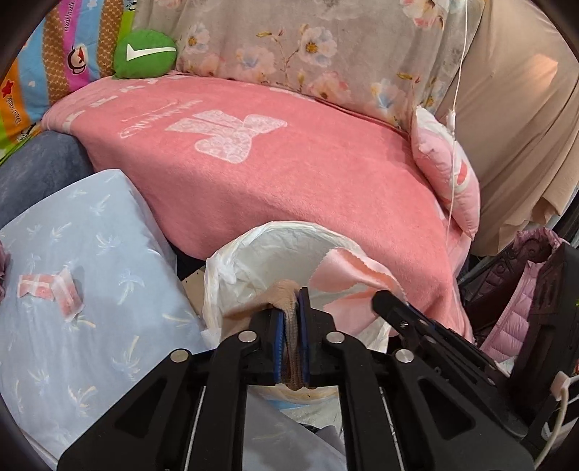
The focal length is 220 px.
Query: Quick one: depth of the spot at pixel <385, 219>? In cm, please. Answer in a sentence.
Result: As far as I can tell, the spot at pixel <385, 219> is 37.7 cm from the camera.
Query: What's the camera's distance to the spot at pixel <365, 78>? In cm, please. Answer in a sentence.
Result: The picture puts the spot at pixel <365, 78> at a depth of 66.0 cm.
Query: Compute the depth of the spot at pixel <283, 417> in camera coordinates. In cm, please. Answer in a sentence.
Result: Looking through the camera, the spot at pixel <283, 417> is about 17.8 cm away.
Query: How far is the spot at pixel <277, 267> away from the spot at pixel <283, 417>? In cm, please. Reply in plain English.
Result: Straight-line distance, the spot at pixel <277, 267> to the spot at pixel <283, 417>: 25.6 cm.
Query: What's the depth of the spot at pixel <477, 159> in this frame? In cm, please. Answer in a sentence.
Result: The camera sees the spot at pixel <477, 159> at a depth of 67.1 cm.
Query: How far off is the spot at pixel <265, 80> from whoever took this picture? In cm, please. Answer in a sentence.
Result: The z-distance from the camera to the spot at pixel <265, 80> is 78.9 cm.
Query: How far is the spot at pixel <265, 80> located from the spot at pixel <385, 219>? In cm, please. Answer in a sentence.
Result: The spot at pixel <385, 219> lies at a distance from the spot at pixel <265, 80> of about 81.9 cm.
